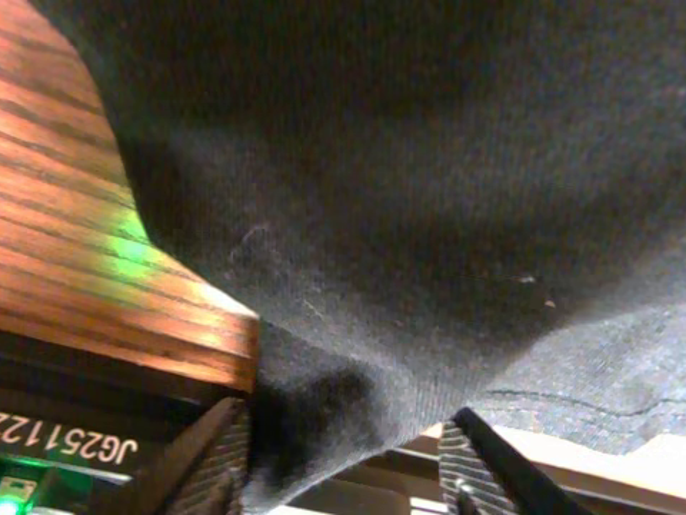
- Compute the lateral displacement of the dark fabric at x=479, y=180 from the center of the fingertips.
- My estimate is 0.7 in to the right.
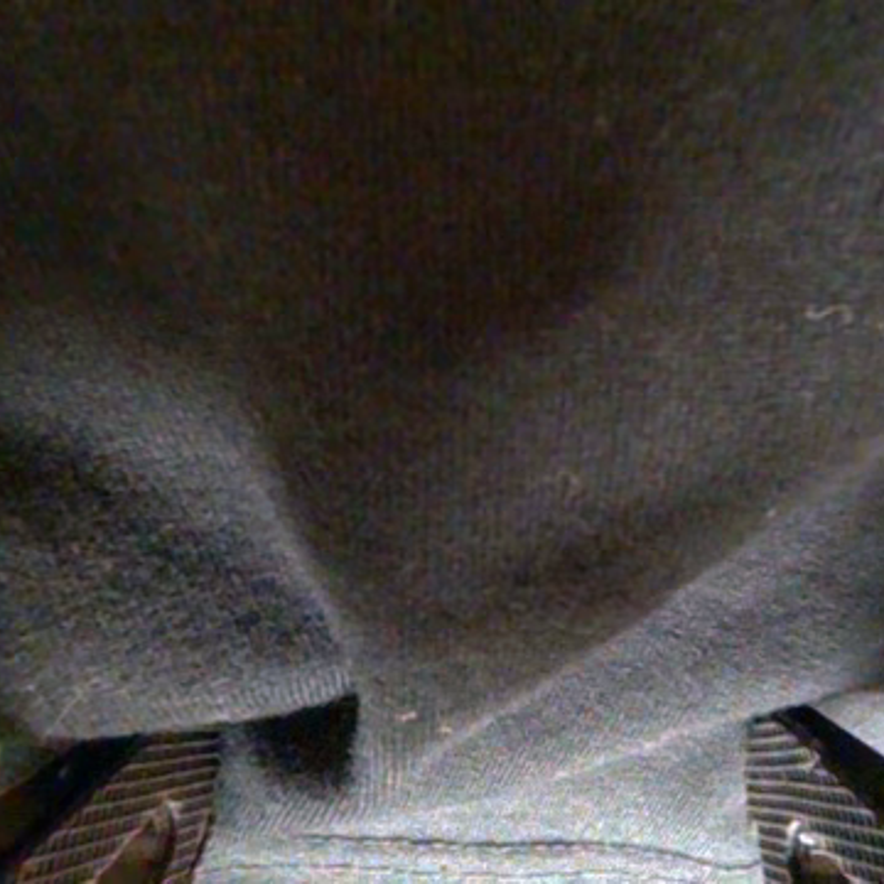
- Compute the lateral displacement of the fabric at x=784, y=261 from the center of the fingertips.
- My estimate is 0.9 in to the right.
